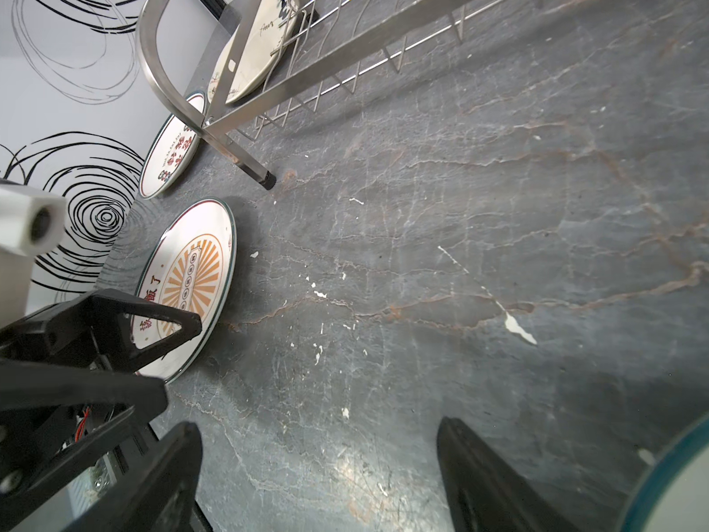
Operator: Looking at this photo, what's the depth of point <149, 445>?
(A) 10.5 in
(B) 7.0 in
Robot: A
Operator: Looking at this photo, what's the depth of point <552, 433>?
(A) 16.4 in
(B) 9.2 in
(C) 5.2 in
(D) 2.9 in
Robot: C
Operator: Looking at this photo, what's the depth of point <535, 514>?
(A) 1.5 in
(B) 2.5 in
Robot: B
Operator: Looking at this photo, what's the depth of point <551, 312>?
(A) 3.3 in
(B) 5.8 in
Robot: B
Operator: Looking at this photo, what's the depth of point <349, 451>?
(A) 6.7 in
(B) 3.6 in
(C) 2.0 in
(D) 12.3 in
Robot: A
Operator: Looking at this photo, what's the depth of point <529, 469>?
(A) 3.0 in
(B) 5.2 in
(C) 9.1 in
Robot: B
